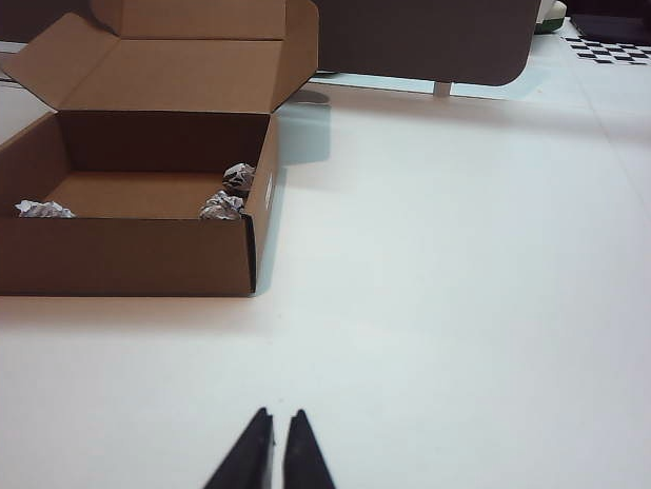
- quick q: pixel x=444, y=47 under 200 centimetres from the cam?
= yes
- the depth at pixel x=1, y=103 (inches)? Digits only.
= 24.1
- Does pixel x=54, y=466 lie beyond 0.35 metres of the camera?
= no
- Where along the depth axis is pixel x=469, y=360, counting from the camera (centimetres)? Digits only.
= 28.1
